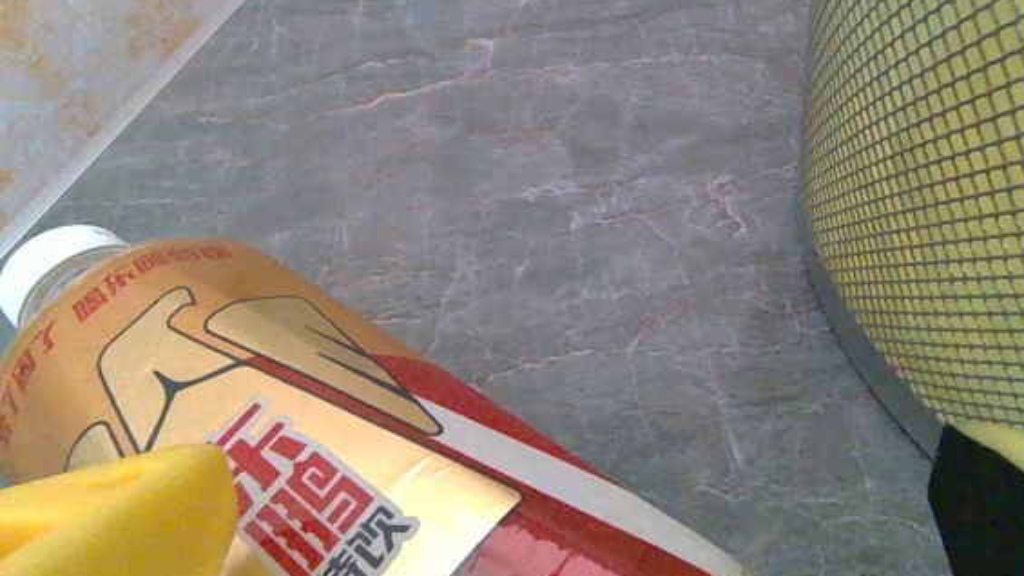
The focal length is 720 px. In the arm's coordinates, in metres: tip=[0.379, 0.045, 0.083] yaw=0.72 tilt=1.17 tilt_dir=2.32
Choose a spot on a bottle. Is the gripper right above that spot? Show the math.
Bottle: pixel (405, 506)
Where the gripper would land: (587, 491)
Gap right in the picture: about -0.025 m
Gap up in the picture: about -0.002 m
Picture right, in the arm's axes = (cos(yaw), sin(yaw)) = (cos(0.72), sin(0.72)) = (0.752, 0.659)
Picture up, in the arm's axes = (-sin(yaw), cos(yaw)) = (-0.659, 0.752)
Move = gap right * picture right + gap up * picture up = -0.025 * (0.752, 0.659) + (-0.002) * (-0.659, 0.752) = (-0.017, -0.018) m
Goal = tip + move = (0.379, 0.045) + (-0.017, -0.018) = (0.362, 0.027) m
Length of the move = sqrt((-0.017)^2 + (-0.018)^2) = 0.025 m
Lined up (within 0.02 m)? 0.025 >= 0.02, so no
